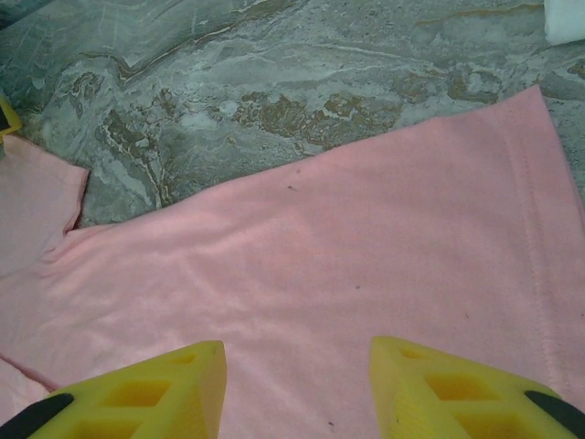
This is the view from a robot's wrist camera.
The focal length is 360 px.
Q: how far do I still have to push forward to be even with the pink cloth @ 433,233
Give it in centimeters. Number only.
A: 10.0
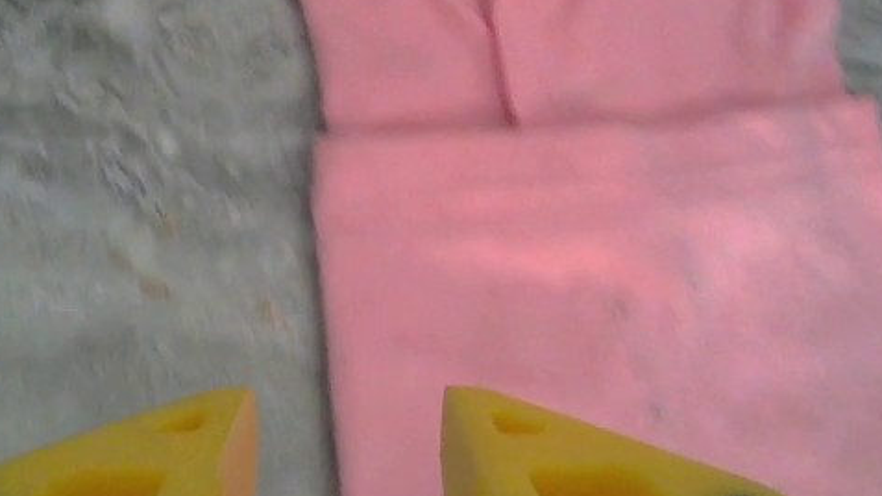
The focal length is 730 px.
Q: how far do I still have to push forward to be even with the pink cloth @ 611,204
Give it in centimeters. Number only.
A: 15.3
